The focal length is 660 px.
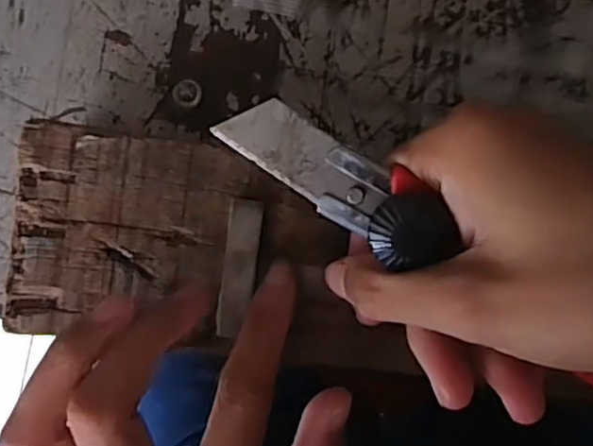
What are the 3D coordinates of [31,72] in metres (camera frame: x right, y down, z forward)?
(-0.106, -0.060, 0.261)

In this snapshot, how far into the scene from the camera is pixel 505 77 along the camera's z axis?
26.1cm

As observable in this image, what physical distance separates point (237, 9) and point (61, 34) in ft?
0.233

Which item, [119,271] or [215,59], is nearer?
[119,271]

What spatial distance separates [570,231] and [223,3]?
0.554 ft

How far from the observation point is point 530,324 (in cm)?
15.4

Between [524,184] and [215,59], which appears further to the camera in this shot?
[215,59]

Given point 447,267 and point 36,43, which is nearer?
point 447,267

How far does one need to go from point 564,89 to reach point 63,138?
190 mm

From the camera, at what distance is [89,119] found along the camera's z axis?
262mm

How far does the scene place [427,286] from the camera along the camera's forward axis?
166 millimetres

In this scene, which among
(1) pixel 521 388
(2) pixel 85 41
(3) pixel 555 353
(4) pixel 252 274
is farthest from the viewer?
(2) pixel 85 41

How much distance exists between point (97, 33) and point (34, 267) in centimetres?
10.2

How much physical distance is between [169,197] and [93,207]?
2.5cm

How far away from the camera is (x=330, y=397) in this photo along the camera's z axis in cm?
20.1

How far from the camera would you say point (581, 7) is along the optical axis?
0.851ft

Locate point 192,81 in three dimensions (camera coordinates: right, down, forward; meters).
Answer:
(-0.042, -0.056, 0.260)

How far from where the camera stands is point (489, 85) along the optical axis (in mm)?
261

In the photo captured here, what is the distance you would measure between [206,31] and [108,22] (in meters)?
0.039

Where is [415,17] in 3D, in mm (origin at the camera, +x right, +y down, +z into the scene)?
(47, -82, 260)

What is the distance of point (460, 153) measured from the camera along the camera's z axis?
164 millimetres

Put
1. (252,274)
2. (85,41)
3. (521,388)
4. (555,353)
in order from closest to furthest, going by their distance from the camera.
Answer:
(555,353) → (521,388) → (252,274) → (85,41)

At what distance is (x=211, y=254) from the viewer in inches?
8.48
